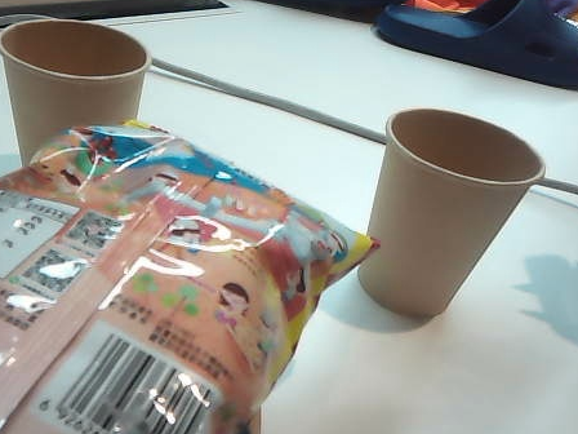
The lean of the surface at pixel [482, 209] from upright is 9 degrees.
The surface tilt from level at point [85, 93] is 77 degrees.
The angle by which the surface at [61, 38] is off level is 72 degrees.
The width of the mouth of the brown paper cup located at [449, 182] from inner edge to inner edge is 2.8 in.
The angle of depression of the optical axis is 34 degrees.
